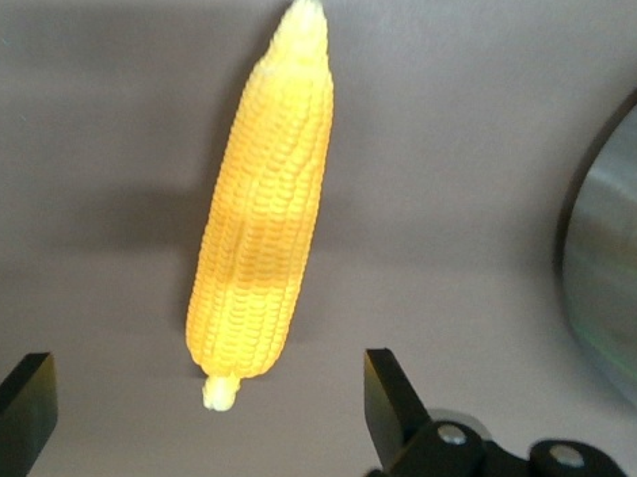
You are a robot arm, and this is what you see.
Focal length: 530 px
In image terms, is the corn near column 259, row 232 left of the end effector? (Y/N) N
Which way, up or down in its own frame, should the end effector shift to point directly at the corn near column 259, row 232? up
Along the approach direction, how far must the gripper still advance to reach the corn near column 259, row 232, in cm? about 5.9 centimetres
